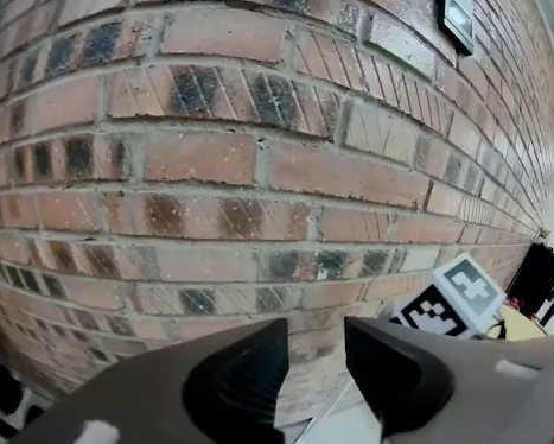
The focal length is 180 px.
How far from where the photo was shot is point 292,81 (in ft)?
0.494

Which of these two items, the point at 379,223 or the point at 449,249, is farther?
the point at 449,249

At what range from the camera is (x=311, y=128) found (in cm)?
17.0

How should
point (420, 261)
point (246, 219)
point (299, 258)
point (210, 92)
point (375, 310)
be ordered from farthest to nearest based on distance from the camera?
point (375, 310) > point (420, 261) > point (299, 258) > point (246, 219) > point (210, 92)

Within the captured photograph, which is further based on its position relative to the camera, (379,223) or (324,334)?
(324,334)

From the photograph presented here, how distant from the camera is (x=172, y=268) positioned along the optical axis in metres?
0.203

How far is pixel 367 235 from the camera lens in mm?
229

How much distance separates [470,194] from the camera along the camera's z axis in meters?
0.236

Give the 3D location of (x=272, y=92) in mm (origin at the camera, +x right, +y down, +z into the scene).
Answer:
(-9, -122, 153)

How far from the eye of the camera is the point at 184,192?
0.176 m

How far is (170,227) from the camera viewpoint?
7.31 inches

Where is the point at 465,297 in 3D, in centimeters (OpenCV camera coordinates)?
(15.6, 6.3, 9.1)

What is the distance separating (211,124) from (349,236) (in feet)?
0.671

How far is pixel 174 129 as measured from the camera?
154 mm

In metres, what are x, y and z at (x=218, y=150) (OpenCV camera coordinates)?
(-0.056, -0.068, 0.167)

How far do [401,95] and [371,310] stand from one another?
14.55 inches

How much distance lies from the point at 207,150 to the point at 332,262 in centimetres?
20.4

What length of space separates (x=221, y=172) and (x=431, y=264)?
0.419 m

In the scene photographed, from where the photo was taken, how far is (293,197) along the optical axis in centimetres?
19.5

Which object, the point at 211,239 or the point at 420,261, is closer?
the point at 211,239

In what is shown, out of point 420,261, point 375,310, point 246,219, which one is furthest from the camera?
point 375,310

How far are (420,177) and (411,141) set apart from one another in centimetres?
5.7

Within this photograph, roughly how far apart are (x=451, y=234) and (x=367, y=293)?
0.232 metres
